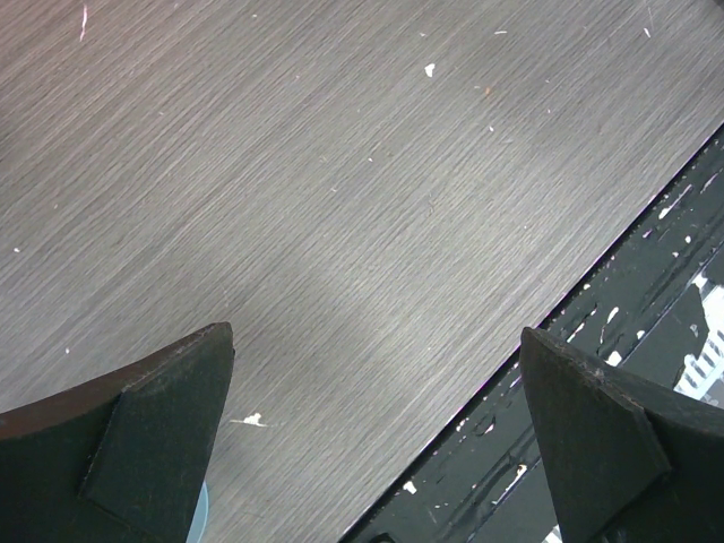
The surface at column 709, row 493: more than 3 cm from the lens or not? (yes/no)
yes
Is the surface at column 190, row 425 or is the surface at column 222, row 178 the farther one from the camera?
the surface at column 222, row 178
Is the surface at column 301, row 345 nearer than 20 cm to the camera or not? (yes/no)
no
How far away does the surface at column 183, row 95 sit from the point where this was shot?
34.2 cm
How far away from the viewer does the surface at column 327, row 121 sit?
35.1 cm
